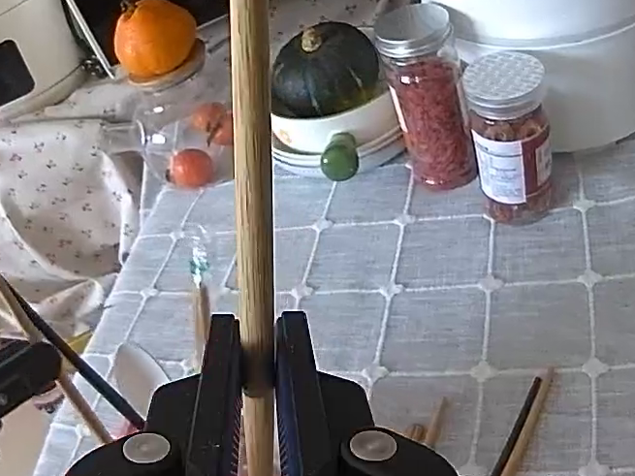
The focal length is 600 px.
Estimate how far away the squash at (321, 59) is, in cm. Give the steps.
Real size ≈ 8.2 cm
Endpoints: (314, 25), (333, 113)
Size in the image = √((333 - 314)² + (113 - 25)²) = 90 px
Distance = focal length · real size / size in the image = 600 · 8.2 / 90 = 54.7 cm
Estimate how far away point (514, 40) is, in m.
0.388
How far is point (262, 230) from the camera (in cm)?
10.7
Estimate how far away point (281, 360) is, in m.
0.105
